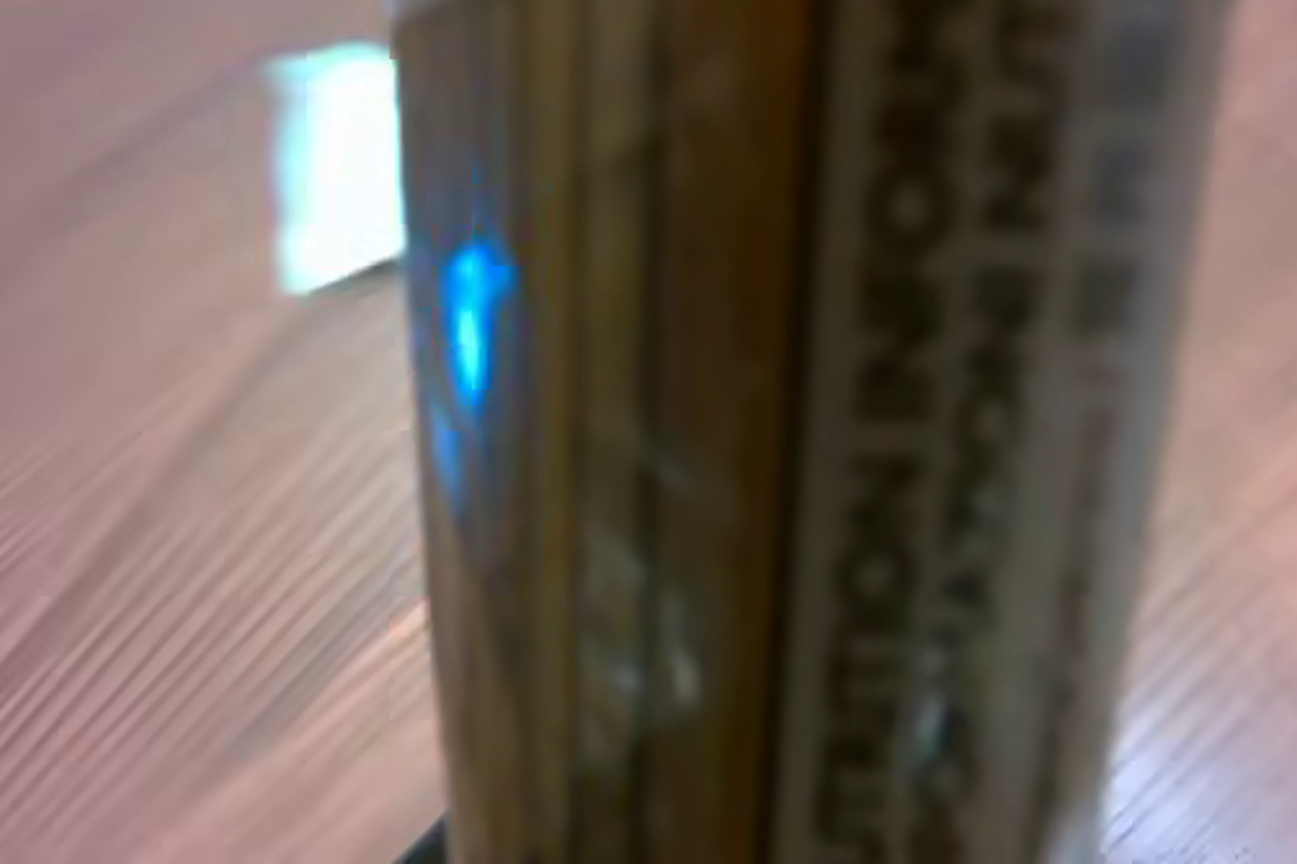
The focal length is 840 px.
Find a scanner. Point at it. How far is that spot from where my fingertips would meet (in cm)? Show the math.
Where the fingertips would meet: pixel (710, 703), depth ≈ 9.5 cm
Scanner: pixel (336, 168), depth ≈ 32.9 cm
Forward = object depth - fingertip depth = 32.9 - 9.5 = 23.4 cm
Right of the fingertips ≈ -14.8 cm
Down from the fingertips ≈ -12.5 cm
Distance = √(forward² + right² + down²) = √(23.4² + (-14.8)² + (-12.5)²) = 30.4 cm
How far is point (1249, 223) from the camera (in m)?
0.32
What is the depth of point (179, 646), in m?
0.33
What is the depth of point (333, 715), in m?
0.33
